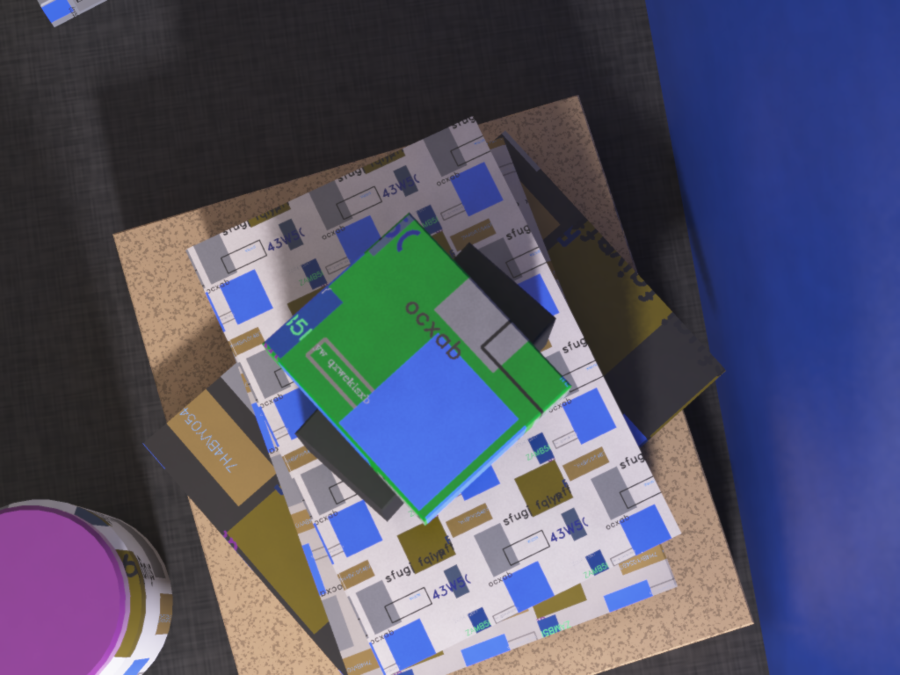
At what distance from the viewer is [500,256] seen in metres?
0.730

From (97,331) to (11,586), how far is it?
167 millimetres

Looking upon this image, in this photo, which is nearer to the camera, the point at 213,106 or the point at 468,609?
the point at 468,609

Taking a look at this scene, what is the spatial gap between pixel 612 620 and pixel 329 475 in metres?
0.156

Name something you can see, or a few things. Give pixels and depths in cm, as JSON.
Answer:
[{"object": "box", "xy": [417, 367], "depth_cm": 62.6}]

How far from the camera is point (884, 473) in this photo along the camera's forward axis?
0.563 m

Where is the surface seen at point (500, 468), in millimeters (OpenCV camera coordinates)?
(21, 54, 716)

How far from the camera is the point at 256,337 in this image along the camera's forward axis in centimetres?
72.5

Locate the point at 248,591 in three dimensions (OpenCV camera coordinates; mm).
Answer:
(-90, 114, 784)

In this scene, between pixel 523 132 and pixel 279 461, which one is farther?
pixel 523 132

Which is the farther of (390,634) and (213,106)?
(213,106)

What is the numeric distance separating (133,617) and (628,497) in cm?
21.3

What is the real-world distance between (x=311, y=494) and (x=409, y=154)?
14.8 centimetres

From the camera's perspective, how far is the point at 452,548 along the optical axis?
711 millimetres

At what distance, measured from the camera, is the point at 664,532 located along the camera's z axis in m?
0.713

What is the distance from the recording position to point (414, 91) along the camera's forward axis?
34.12 inches

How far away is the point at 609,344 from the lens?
787mm

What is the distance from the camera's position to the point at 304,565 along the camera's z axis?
77.1 cm
